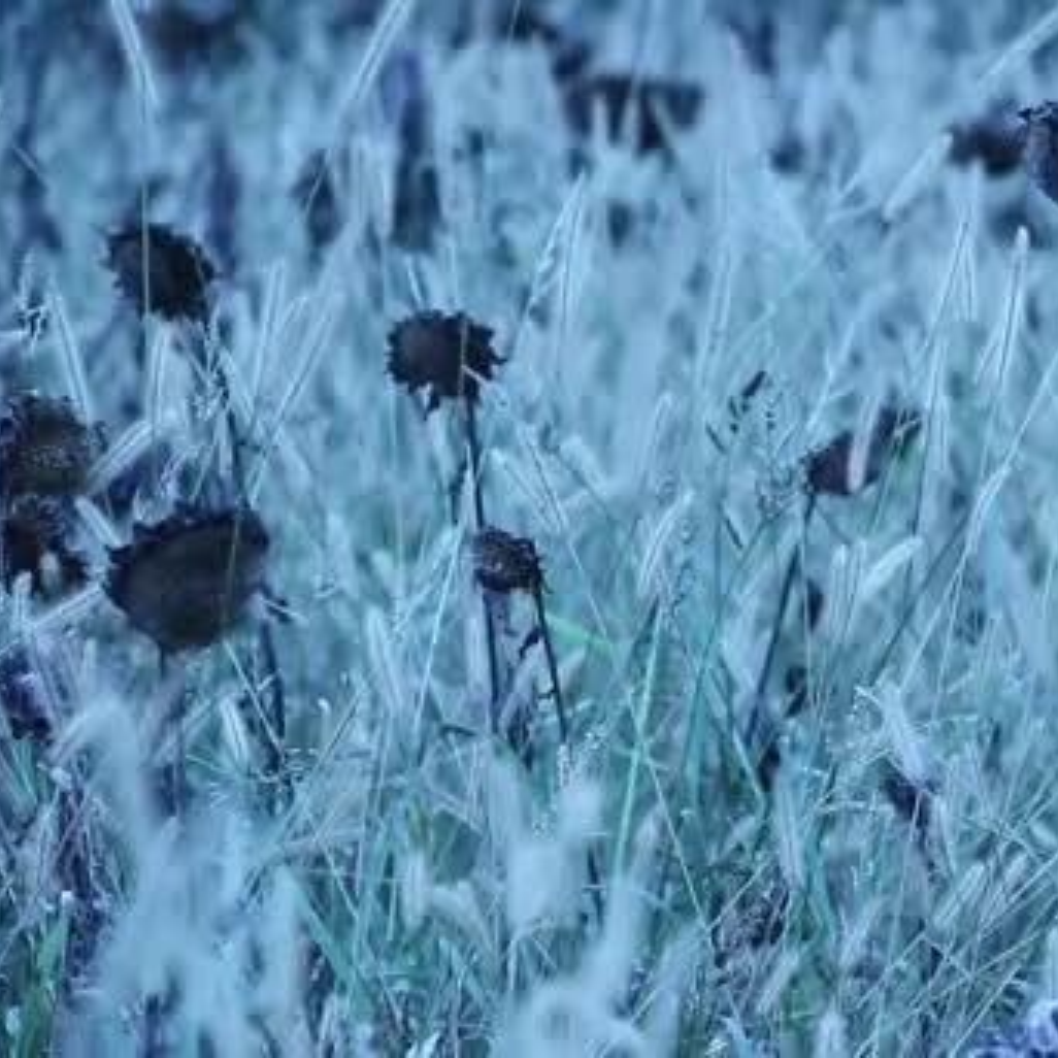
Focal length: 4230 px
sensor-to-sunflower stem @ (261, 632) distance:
3.54 m
